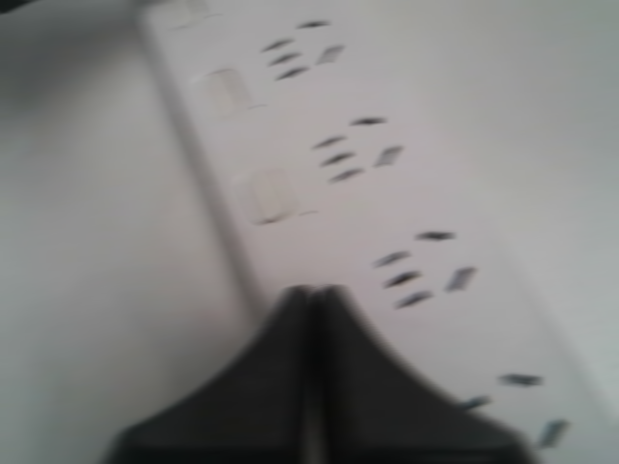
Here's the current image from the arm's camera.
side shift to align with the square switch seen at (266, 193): 1.5 cm to the left.
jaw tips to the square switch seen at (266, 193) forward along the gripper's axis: 4.5 cm.
